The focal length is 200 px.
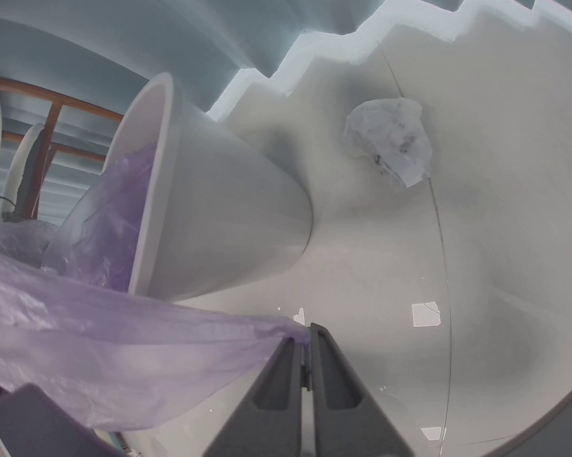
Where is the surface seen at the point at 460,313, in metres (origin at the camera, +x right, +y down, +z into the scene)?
(0.208, 0.104, 0.177)

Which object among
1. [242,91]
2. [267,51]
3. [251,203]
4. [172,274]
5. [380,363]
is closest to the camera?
[172,274]

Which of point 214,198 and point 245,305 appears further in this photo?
point 245,305

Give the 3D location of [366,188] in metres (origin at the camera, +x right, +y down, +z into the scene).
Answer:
(0.111, -0.056, 0.263)

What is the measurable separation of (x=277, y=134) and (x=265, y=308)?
31.8cm

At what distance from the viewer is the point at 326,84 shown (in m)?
0.314

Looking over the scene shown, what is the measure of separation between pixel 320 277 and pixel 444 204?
0.197m

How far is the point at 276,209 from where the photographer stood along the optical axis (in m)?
0.218

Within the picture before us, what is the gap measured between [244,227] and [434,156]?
250 mm

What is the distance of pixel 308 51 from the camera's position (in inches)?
13.46

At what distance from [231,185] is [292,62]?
0.389 metres

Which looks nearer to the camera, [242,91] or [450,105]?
[450,105]

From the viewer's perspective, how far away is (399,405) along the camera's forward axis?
197 millimetres

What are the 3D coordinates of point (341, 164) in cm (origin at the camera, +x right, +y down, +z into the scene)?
(8.2, -9.6, 28.8)

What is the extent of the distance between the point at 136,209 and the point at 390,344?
1.248 ft

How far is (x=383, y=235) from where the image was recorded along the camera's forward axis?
244 mm

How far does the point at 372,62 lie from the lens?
0.874ft

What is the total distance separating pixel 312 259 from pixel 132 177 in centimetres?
28.0

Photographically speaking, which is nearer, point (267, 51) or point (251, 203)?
point (251, 203)

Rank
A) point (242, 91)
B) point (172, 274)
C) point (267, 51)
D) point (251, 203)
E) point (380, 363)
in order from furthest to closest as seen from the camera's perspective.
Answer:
1. point (242, 91)
2. point (267, 51)
3. point (380, 363)
4. point (251, 203)
5. point (172, 274)

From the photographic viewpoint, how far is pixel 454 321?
7.08 inches

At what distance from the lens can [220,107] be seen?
479 mm

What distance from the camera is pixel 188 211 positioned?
0.412 feet
